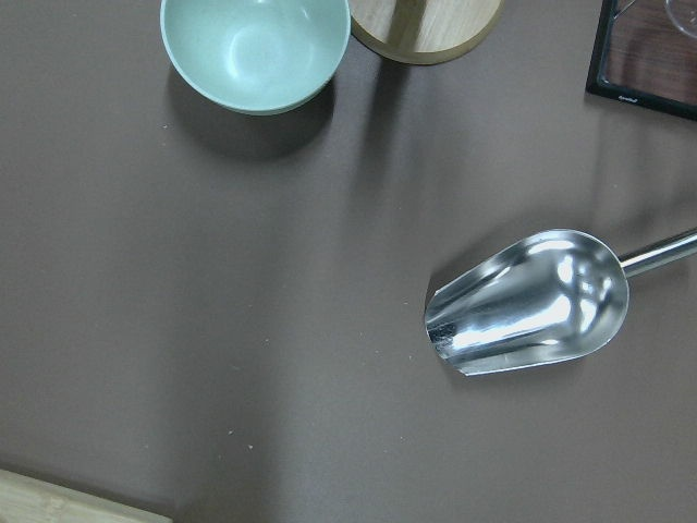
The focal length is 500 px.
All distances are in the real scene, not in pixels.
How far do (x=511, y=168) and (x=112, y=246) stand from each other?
1.073 ft

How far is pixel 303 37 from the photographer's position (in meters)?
0.40

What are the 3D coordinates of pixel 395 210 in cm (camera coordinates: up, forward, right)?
(4.0, 41.0, 3.7)

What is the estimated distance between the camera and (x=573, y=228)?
41.8cm

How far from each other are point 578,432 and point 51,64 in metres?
0.52

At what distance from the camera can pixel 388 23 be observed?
0.41m

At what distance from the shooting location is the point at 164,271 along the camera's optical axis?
395 millimetres

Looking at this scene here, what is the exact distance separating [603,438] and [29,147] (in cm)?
51.4

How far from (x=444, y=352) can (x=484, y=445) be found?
0.08m

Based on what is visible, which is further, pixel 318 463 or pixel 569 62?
pixel 569 62

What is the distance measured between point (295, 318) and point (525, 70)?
28.3 cm

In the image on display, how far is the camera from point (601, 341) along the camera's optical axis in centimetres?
37.6

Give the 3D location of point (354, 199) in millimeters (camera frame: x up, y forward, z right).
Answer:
(49, 408, 4)

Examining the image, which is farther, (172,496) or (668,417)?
(668,417)

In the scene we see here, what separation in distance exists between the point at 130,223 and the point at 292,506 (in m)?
0.25

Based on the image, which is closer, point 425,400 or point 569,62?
point 425,400

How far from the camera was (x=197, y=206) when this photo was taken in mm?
400

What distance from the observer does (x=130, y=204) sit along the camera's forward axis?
39.7 centimetres

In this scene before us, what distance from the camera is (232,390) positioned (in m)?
0.39

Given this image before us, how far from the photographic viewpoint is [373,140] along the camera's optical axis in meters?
0.41

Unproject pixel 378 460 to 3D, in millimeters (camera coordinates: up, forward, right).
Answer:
(-157, 395, 22)
